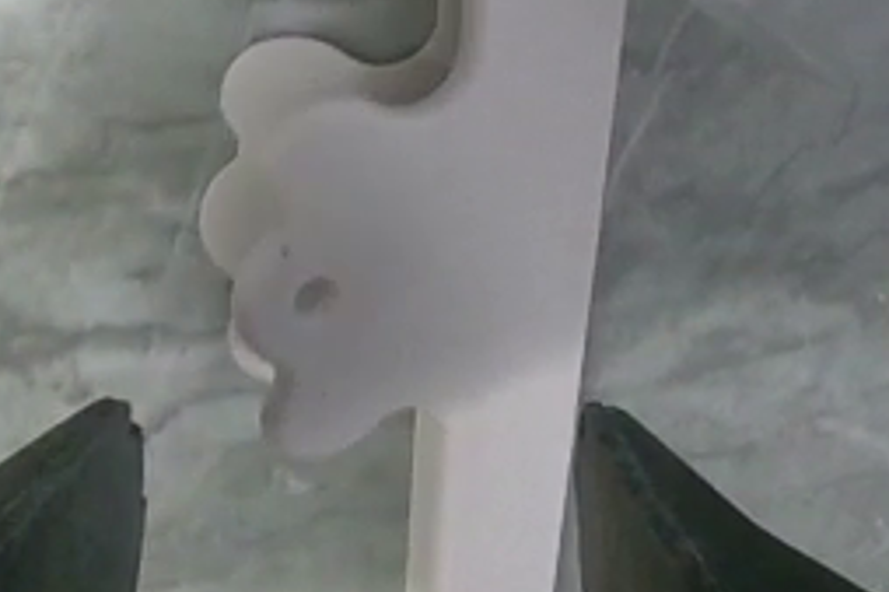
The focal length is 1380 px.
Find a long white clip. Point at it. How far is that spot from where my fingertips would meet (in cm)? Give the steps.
Where the fingertips would meet: pixel (353, 430), depth ≈ 14.9 cm
Long white clip: pixel (404, 215), depth ≈ 15.3 cm
Forward = object depth − fingertip depth = 15.3 − 14.9 = 0.4 cm
Right of the fingertips ≈ 0.5 cm
Down from the fingertips ≈ -2.3 cm
Total distance = √(forward² + right² + down²) = √(0.4² + 0.5² + (-2.3)²) = 2.4 cm
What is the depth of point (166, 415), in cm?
18.0
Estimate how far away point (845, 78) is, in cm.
16.5
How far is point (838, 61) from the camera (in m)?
0.16
